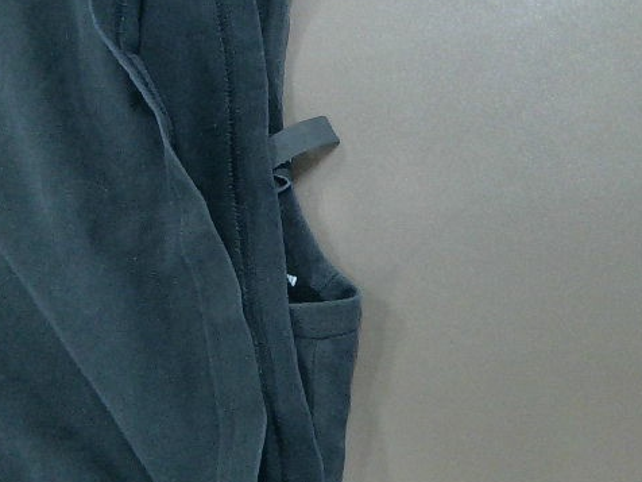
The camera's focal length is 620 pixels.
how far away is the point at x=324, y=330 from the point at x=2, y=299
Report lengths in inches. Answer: I'd say 6.8 in.
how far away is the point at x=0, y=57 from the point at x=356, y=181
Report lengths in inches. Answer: I'd say 8.0 in.
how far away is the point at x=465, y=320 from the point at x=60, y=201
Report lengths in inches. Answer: I'd say 8.1 in.
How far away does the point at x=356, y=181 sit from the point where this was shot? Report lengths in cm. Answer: The point at x=356, y=181 sits about 29.8 cm away.
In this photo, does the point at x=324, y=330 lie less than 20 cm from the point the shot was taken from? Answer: no
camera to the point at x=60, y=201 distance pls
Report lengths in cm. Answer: Somewhere near 31.5 cm.
